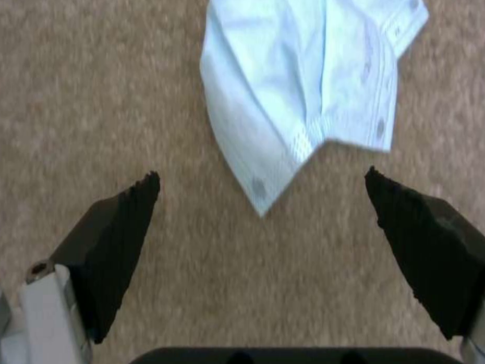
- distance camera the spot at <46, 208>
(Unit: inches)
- 5.3 inches
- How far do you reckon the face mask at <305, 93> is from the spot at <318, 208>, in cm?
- 4.2 centimeters
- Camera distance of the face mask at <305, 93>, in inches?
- 4.5 inches
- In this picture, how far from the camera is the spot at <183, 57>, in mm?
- 144 millimeters
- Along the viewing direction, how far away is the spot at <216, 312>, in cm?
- 12.2 centimeters
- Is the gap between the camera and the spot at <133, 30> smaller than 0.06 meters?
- nope
